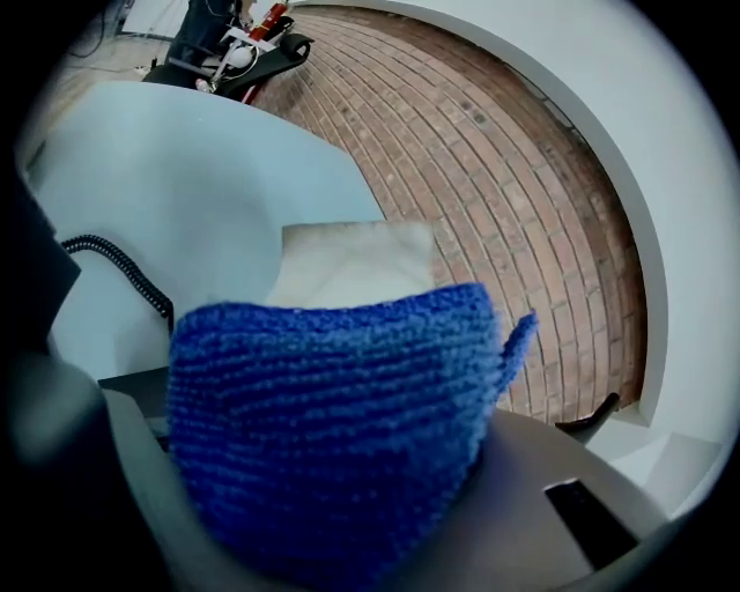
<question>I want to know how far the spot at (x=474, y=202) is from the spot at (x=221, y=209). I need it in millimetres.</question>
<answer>562</answer>
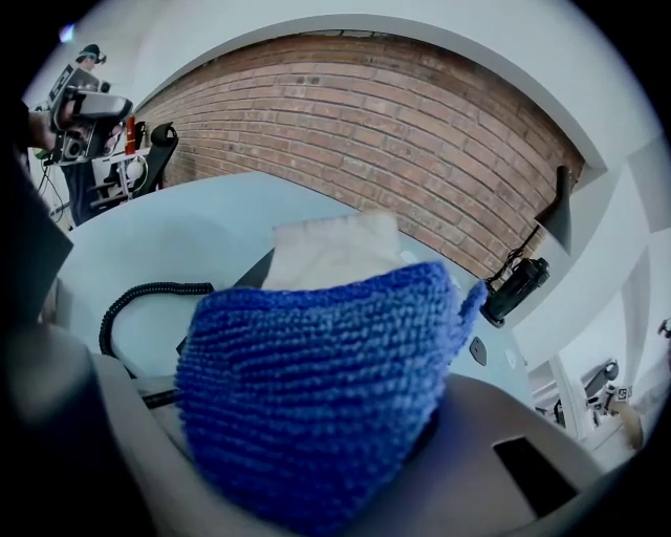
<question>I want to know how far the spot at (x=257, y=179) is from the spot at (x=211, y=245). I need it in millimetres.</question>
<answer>466</answer>
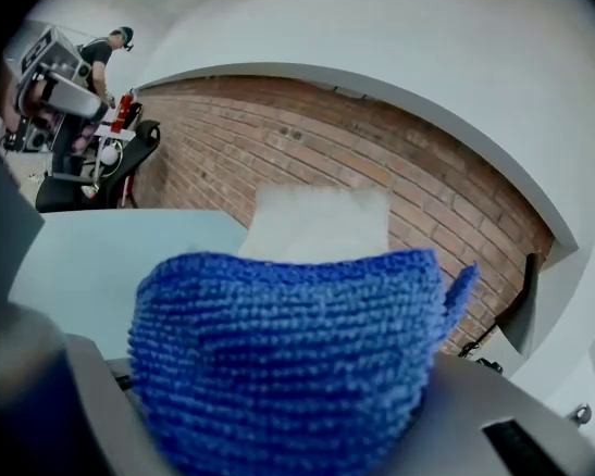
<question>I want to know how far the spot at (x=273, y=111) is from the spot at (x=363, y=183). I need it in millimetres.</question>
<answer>510</answer>
